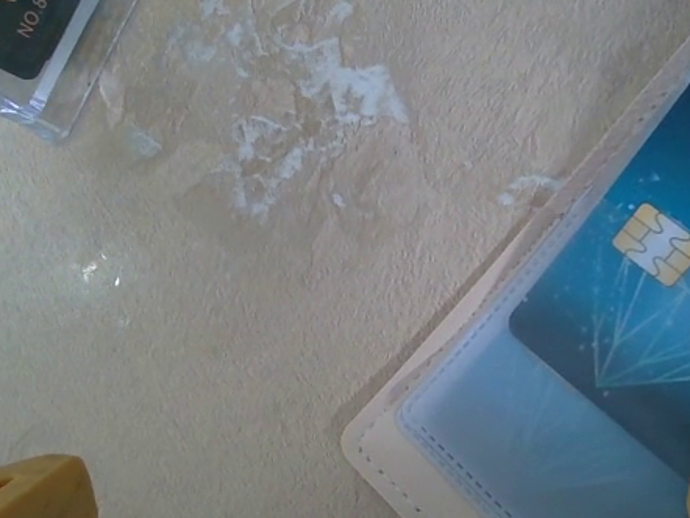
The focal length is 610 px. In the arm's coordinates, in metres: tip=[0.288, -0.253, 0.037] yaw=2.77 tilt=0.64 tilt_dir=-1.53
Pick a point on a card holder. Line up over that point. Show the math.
Card holder: at (542, 493)
Going straight down, the gripper lands at: (419, 449)
Error right in the picture ≈ 0.023 m
Error up in the picture ≈ -0.006 m
Picture right, in the arm's axes = (cos(yaw), sin(yaw)) = (cos(2.77), sin(2.77)) = (-0.932, 0.363)
Picture up, in the arm's axes = (-sin(yaw), cos(yaw)) = (-0.363, -0.932)
Move = error right × picture right + error up × picture up = 0.023 × (-0.932, 0.363) + (-0.006) × (-0.363, -0.932) = (-0.019, 0.014) m
New position = tip + move = (0.288, -0.253) + (-0.019, 0.014) = (0.269, -0.239) m
Distance to move = √((-0.019)² + 0.014²) = 0.024 m
Lined up already (within 0.02 m)? 0.024 ≥ 0.02, so no
